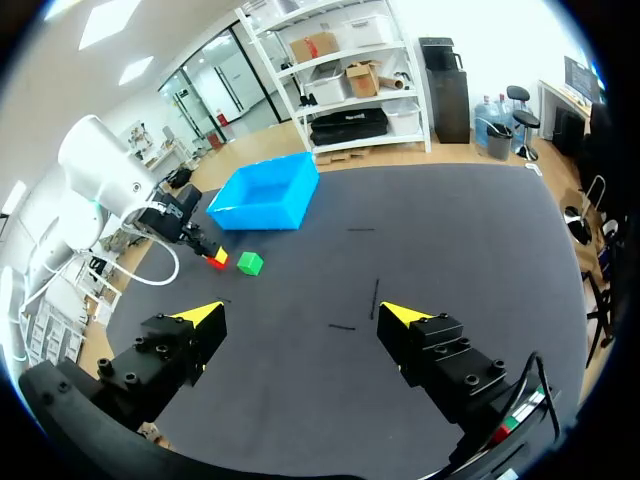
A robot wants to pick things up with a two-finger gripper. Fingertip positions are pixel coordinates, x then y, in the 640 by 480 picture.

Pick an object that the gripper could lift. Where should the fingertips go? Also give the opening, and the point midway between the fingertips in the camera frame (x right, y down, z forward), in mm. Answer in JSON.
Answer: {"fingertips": [[249, 277], [260, 255]], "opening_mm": 47, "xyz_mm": [-97, 60, 371]}

